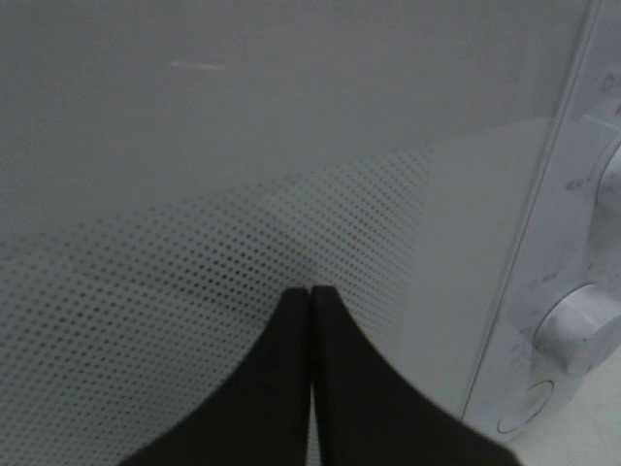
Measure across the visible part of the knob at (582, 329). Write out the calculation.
Real span ≈ 4.1 cm
Endpoints: (553, 359), (613, 299)
Apparent span = sqrt((613 - 553)^2 + (359 - 299)^2) = 85 px
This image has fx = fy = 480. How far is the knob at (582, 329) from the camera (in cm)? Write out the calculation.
Depth = focal length * real span / apparent span = 480 * 4.1 / 85 = 23.2 cm
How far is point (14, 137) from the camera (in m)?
0.082
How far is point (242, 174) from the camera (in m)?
0.107
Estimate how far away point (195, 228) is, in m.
0.106
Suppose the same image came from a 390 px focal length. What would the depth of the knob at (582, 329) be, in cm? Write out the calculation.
Depth = focal length * real span / apparent span = 390 * 4.1 / 85 = 18.8 cm
